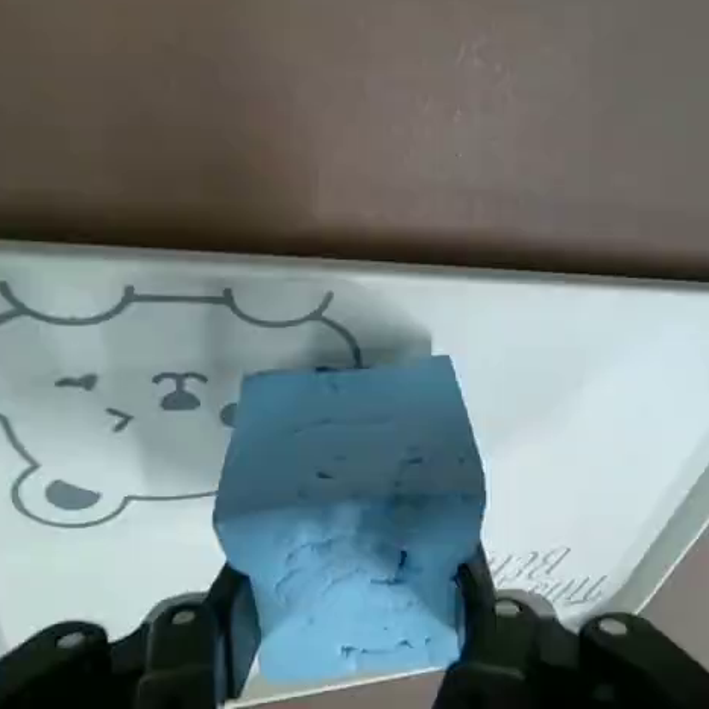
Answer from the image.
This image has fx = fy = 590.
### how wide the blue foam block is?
Approximately 55 mm.

